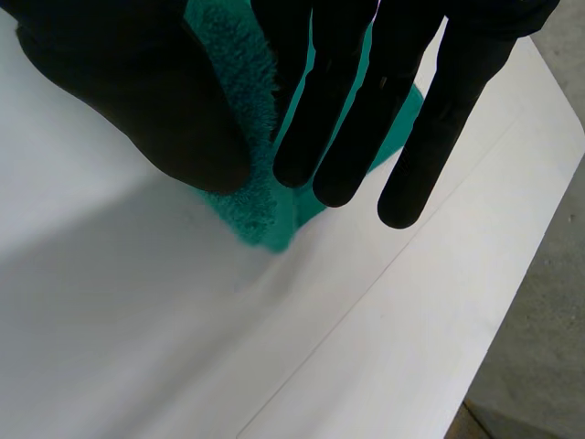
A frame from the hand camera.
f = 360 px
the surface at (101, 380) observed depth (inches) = 6.9
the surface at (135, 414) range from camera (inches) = 7.1
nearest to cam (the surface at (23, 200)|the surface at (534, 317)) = surface at (23, 200)
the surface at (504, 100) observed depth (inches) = 18.5
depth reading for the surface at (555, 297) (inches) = 31.1
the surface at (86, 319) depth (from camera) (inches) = 7.0
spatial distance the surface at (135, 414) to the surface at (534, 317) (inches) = 37.7
